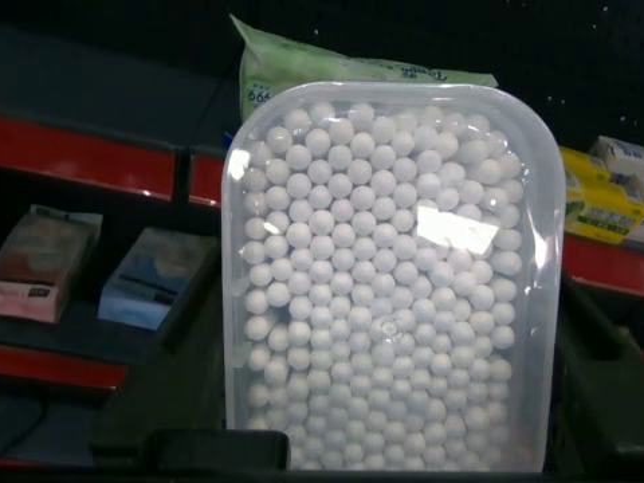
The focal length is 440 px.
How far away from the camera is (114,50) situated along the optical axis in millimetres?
442

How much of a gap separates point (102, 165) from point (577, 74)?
0.59 metres

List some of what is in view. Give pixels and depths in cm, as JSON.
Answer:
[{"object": "green soft pack", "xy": [353, 67], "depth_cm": 28.9}]

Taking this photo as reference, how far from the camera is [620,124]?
23.99 inches

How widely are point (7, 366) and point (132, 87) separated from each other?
20.26 inches

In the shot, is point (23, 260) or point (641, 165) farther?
point (23, 260)

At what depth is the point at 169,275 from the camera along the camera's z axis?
72.2 cm

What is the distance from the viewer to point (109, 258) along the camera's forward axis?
762mm

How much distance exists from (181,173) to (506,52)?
456 millimetres

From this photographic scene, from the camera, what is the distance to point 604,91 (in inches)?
23.08

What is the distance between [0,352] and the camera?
0.64 meters

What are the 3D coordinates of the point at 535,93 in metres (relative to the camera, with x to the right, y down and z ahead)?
(0.296, -0.206, 0.593)

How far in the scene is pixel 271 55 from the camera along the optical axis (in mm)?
279

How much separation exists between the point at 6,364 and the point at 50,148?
475 mm

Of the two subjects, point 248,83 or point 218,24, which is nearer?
point 248,83

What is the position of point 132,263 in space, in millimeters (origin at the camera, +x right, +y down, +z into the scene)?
(-312, 37, 724)

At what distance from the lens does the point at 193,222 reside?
780 mm

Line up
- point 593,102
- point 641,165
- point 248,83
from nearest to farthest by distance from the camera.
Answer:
point 248,83 < point 641,165 < point 593,102
